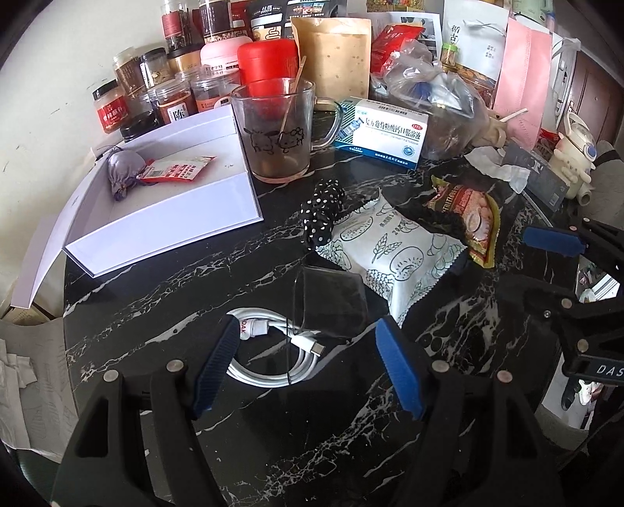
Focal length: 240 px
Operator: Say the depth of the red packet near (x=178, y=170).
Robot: roughly 28.1 centimetres
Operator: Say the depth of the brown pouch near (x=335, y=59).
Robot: roughly 30.0 centimetres
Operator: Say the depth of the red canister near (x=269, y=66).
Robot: roughly 29.2 centimetres
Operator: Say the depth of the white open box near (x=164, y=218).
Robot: roughly 19.0 centimetres
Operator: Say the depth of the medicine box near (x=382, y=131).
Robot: roughly 26.6 centimetres
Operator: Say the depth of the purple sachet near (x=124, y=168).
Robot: roughly 26.2 centimetres
